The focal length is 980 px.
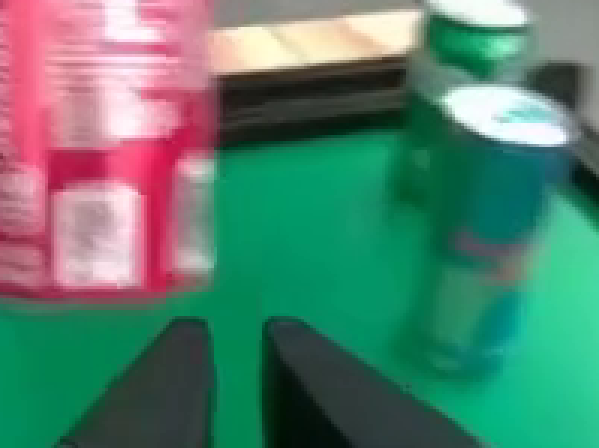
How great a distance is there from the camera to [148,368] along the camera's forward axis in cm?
8.9

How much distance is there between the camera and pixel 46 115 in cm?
20.0

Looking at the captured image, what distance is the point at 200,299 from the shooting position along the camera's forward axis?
524 millimetres

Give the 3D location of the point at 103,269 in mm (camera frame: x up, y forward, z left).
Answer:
(-10, 210, 43)

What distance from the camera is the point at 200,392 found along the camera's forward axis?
0.09 metres

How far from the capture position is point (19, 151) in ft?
0.66

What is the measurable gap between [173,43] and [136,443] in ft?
0.48

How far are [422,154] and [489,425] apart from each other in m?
0.18

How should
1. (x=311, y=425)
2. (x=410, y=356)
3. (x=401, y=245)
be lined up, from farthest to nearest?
(x=401, y=245) → (x=410, y=356) → (x=311, y=425)

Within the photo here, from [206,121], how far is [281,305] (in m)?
0.31

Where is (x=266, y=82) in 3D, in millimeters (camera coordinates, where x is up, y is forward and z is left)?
(101, 705, 26)

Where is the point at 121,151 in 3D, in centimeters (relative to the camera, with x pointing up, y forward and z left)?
(1.5, 20.6, 3.8)

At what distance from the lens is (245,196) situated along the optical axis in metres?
0.61

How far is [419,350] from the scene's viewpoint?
0.51 meters

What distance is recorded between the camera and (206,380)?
0.293 feet

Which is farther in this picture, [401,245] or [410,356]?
[401,245]

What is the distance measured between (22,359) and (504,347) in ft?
0.78

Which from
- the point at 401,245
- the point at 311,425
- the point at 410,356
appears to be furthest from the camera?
the point at 401,245

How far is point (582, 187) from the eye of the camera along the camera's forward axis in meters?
0.65

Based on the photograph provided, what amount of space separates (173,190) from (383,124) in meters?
0.49

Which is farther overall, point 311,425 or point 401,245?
point 401,245
